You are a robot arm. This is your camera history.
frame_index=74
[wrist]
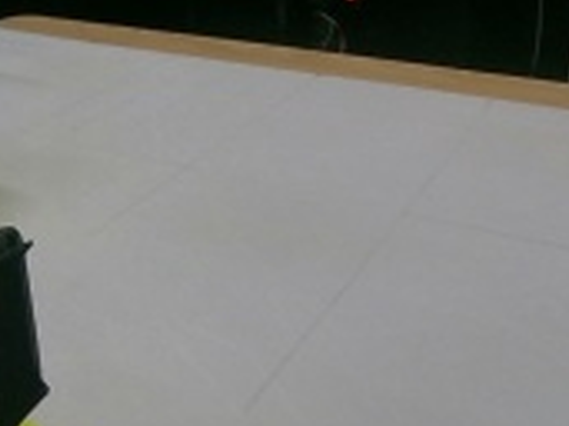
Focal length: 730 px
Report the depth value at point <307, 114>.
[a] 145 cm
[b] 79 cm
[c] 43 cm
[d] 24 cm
[c] 43 cm
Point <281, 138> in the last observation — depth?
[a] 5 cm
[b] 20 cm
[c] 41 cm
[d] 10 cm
[c] 41 cm
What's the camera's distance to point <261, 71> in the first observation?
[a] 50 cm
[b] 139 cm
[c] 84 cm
[a] 50 cm
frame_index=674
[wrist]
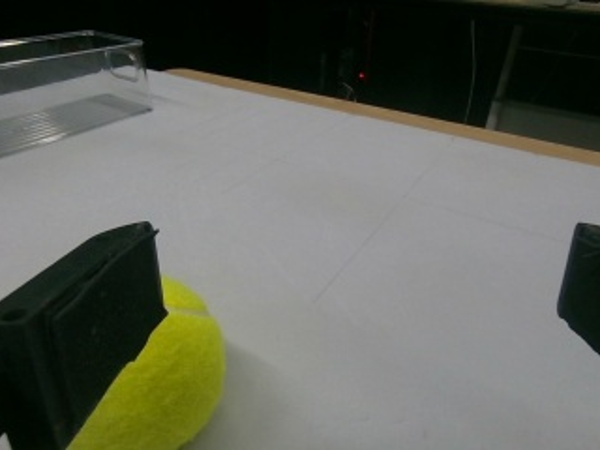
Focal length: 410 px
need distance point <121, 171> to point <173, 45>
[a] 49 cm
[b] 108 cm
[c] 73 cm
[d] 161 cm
[b] 108 cm
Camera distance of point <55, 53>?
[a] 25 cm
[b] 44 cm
[b] 44 cm
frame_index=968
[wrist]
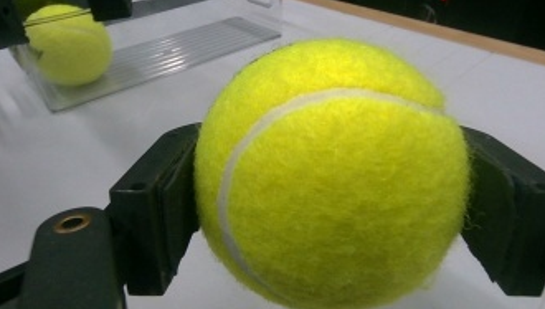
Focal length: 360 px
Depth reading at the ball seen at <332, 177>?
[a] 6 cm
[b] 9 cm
[a] 6 cm
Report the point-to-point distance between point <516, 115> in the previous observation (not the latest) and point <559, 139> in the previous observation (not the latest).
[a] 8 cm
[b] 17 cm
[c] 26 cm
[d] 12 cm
[b] 17 cm
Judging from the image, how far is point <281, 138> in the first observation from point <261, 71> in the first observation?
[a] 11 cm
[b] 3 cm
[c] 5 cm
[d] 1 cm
[a] 11 cm
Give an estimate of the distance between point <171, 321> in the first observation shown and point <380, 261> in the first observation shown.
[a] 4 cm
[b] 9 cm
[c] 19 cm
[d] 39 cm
[b] 9 cm
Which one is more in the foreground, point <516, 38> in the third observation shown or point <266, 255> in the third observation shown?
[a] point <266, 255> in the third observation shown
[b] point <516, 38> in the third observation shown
[a] point <266, 255> in the third observation shown
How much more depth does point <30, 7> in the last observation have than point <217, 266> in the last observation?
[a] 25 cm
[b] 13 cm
[b] 13 cm
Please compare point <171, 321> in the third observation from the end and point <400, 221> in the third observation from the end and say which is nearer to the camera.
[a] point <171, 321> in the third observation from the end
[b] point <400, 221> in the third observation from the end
[a] point <171, 321> in the third observation from the end
